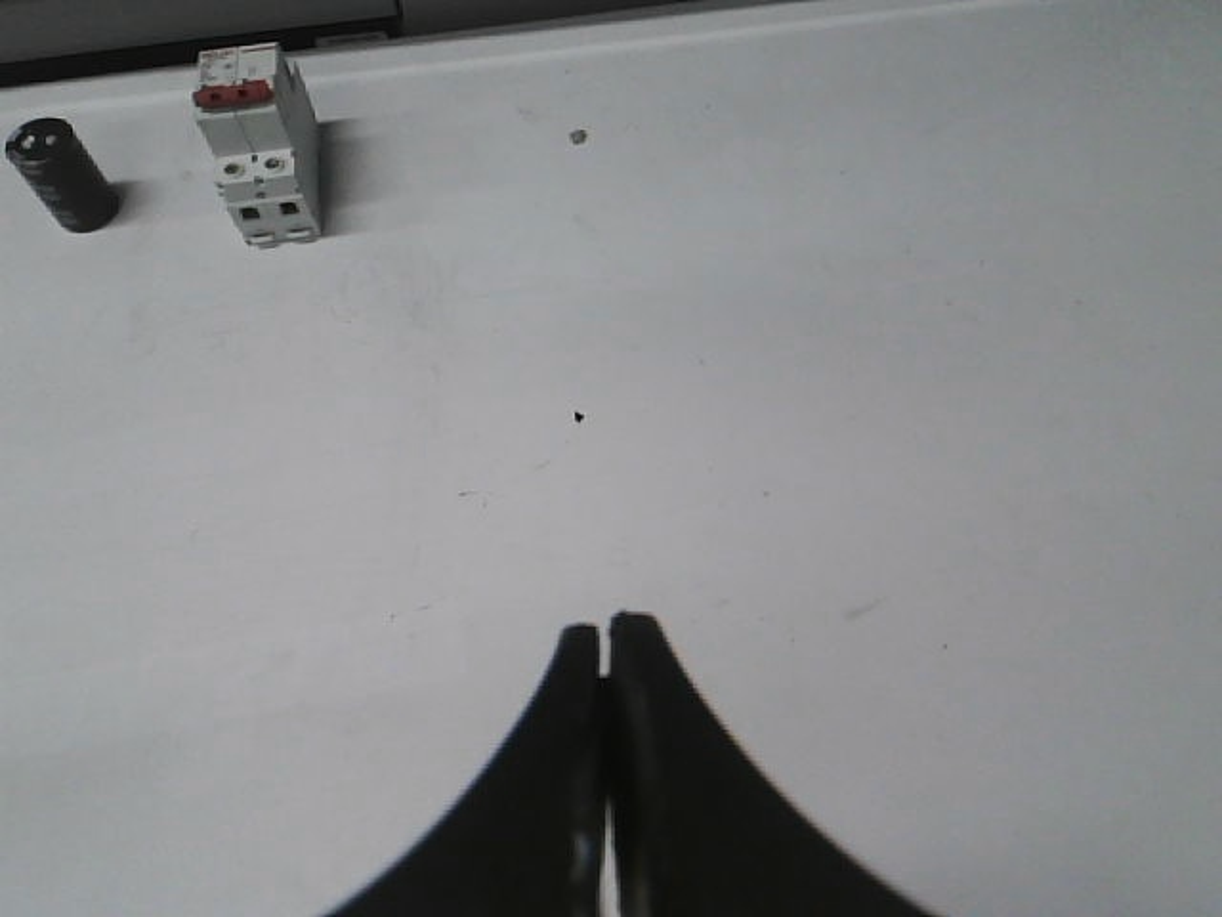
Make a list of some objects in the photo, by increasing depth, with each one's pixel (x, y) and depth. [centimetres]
- grey circuit breaker: [254, 113], 40.4 cm
- black cylinder: [48, 153], 42.2 cm

